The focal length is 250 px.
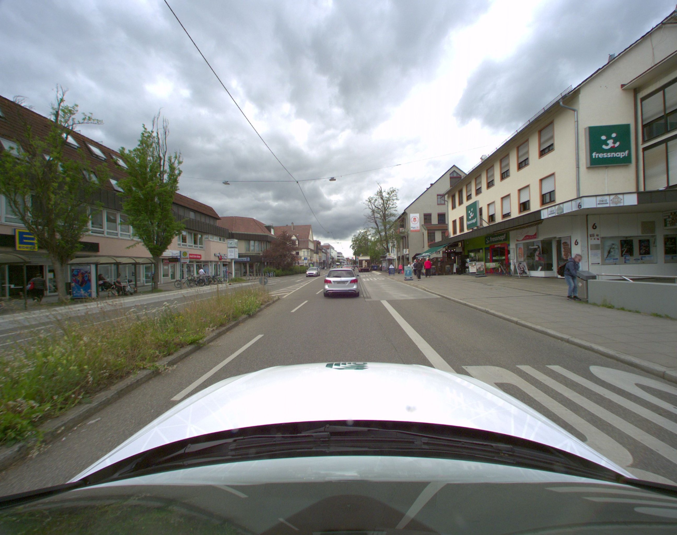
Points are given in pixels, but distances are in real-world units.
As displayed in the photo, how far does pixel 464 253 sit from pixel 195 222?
34186mm

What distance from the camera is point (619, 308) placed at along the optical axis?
6.88m

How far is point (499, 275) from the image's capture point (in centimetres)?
1894

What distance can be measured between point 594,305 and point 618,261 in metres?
8.56

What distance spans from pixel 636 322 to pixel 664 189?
28.7ft

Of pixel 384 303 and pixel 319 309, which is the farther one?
pixel 384 303

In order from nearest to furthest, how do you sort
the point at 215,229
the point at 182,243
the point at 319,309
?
1. the point at 319,309
2. the point at 182,243
3. the point at 215,229

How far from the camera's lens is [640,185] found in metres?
12.7

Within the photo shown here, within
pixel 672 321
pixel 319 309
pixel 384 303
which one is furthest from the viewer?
pixel 384 303

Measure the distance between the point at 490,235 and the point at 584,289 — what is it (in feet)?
49.0

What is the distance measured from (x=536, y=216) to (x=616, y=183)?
4058 millimetres

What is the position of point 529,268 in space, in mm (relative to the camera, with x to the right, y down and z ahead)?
(13315, 154, 18099)

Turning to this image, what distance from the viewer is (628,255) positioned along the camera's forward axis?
41.6ft

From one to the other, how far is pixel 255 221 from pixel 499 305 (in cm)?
5093

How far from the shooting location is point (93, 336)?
314 cm

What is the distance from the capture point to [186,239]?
41.0 metres

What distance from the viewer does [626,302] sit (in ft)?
22.1

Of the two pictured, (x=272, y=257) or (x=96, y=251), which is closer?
(x=96, y=251)

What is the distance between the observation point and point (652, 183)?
12.2 metres

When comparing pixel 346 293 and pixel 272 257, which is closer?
pixel 346 293

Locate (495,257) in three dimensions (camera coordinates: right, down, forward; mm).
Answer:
(12897, -713, 21503)

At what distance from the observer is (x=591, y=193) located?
12959mm

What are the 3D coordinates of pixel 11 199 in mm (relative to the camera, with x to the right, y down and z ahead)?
(-20944, -4115, 15994)
